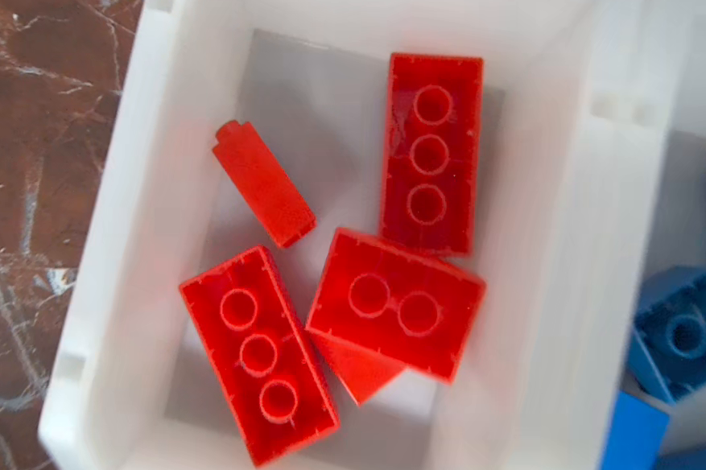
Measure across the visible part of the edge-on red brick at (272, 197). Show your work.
Actual size ≈ 4.4 cm
Edge pixels: (223, 125), (300, 237)
Size in the image = √((300 - 223)² + (237 - 125)²) = 136 px
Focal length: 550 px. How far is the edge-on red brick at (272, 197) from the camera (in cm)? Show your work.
Depth = focal length × actual size / size in the image = 550 × 4.4 / 136 = 17.8 cm
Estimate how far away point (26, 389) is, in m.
0.21
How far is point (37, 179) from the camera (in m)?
0.22
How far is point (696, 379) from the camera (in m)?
0.18
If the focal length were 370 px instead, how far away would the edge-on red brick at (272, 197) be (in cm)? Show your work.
Depth = focal length × actual size / size in the image = 370 × 4.4 / 136 = 12.0 cm
